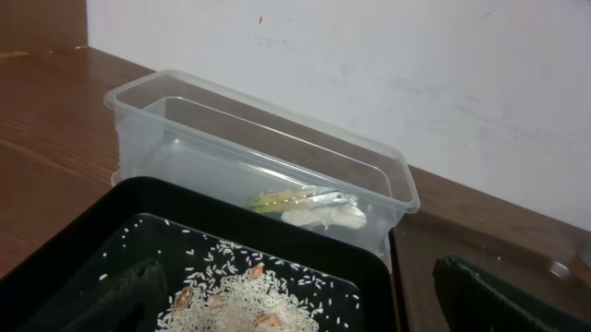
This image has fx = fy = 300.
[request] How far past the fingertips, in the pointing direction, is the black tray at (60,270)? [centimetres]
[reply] Close to 8.8 cm.
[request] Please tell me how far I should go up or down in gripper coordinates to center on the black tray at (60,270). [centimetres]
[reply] Shift 9.0 cm down.
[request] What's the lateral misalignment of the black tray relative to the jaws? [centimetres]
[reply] Roughly 17.1 cm left.
